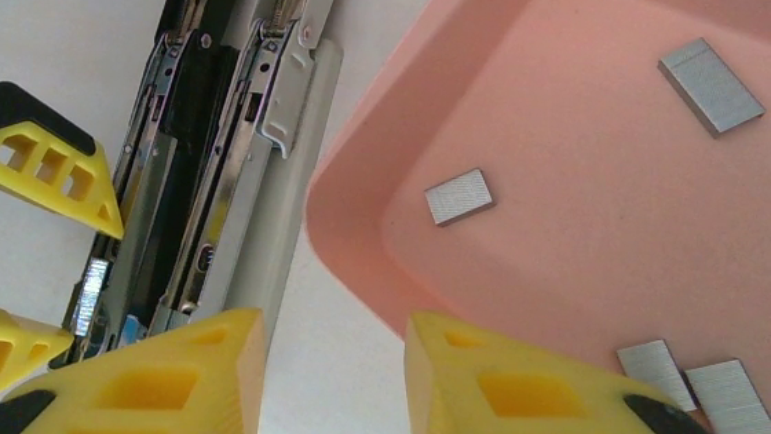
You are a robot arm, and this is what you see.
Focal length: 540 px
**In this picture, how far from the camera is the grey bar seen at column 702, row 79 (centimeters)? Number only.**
15

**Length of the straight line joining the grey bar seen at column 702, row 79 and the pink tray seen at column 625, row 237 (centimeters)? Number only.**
5

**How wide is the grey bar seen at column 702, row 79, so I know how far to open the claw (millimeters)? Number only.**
14

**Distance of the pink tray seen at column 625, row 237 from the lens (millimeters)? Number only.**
153

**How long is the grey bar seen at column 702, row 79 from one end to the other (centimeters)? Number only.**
3

